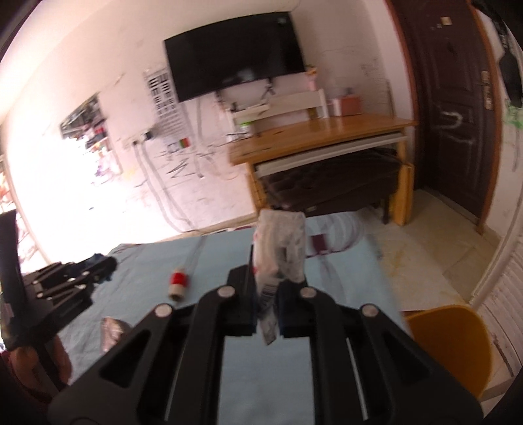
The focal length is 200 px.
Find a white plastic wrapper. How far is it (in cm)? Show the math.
Position in the image: (278, 239)
Endpoints: (254, 276), (304, 277)
Apparent size = √((304 - 254)² + (277 - 276)²) = 50 px
Real size ≈ 2.2 cm
Distance from the camera = focal length · real size / apparent size = 200 · 2.2 / 50 = 8.8 cm
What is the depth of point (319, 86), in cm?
134.6
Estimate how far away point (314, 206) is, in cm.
102.1
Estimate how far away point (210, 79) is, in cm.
118.4
